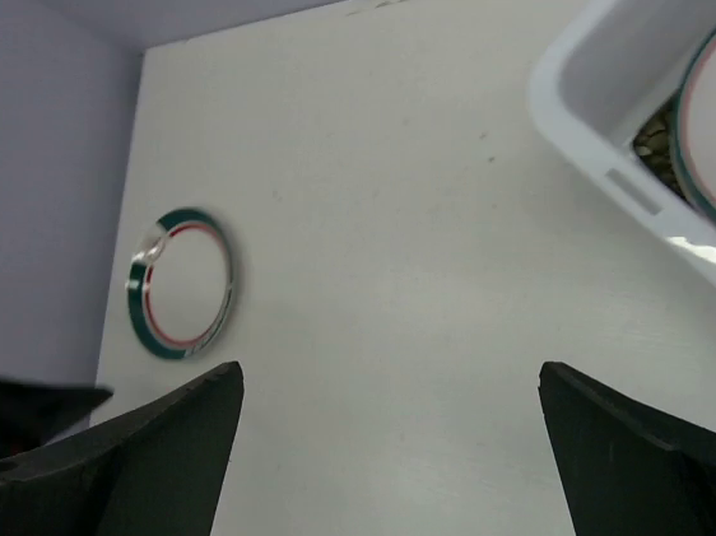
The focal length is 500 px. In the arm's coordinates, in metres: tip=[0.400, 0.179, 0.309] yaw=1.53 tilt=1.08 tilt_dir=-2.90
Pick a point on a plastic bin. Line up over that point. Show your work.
Plastic bin: at (619, 166)
Going straight down, the gripper lands at: (564, 377)
Offset right in the picture ≈ 0.062 m
Offset up in the picture ≈ 0.122 m
Picture right, in the arm's axes = (cos(yaw), sin(yaw)) = (cos(1.53), sin(1.53)) = (0.041, 0.999)
Picture up, in the arm's axes = (-sin(yaw), cos(yaw)) = (-0.999, 0.041)
Move = offset right × picture right + offset up × picture up = 0.062 × (0.041, 0.999) + 0.122 × (-0.999, 0.041) = (-0.119, 0.067) m
Goal = tip + move = (0.400, 0.179) + (-0.119, 0.067) = (0.281, 0.246) m
Length of the move = √((-0.119)² + 0.067²) = 0.137 m
Lined up to begin with (within 0.02 m)? 0.137 ≥ 0.02, so no
